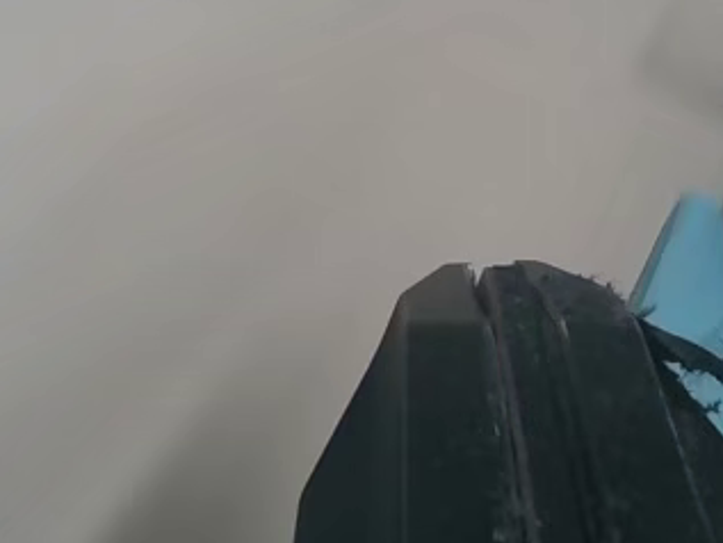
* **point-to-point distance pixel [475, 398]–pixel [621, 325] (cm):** 1.6
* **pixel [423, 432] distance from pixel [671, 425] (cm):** 1.8
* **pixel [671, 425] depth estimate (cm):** 6.5
